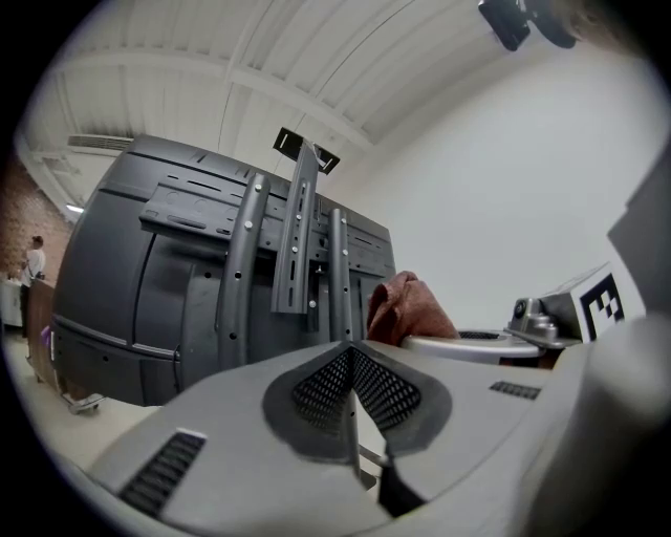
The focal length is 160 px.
<question>From the camera's point of view, which is nearer: the surface at (284, 187) or the surface at (206, 274)?
A: the surface at (206, 274)
B: the surface at (284, 187)</question>
<answer>A</answer>
<question>From the camera's point of view, which is nearer: the surface at (224, 231) or the surface at (317, 171)?
A: the surface at (224, 231)
B: the surface at (317, 171)</question>
<answer>A</answer>
<question>From the camera's point of view, which is nearer: the surface at (231, 242) or the surface at (264, 142)?
A: the surface at (231, 242)
B: the surface at (264, 142)</question>
<answer>A</answer>
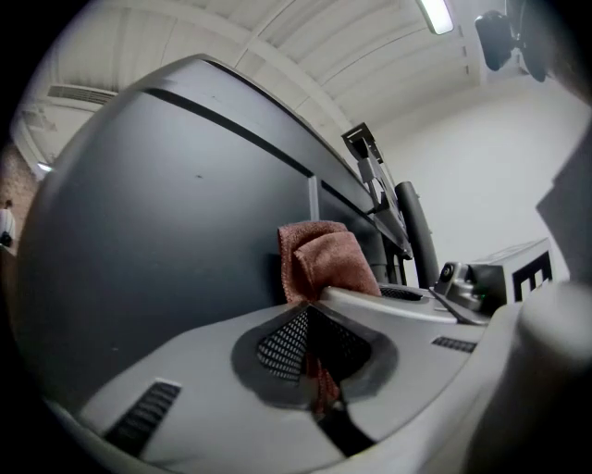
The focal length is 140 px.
<question>From the camera's point of view, which is nearer: the surface at (361, 286) or the surface at (195, 161)?
A: the surface at (195, 161)
B: the surface at (361, 286)</question>
<answer>A</answer>
<question>From the camera's point of view, which is nearer: the surface at (245, 220) or the surface at (365, 138)?
A: the surface at (245, 220)
B: the surface at (365, 138)</question>
<answer>A</answer>
<question>From the camera's point of view, which is nearer: the surface at (217, 133) or the surface at (353, 137)?
A: the surface at (217, 133)
B: the surface at (353, 137)</question>
<answer>A</answer>
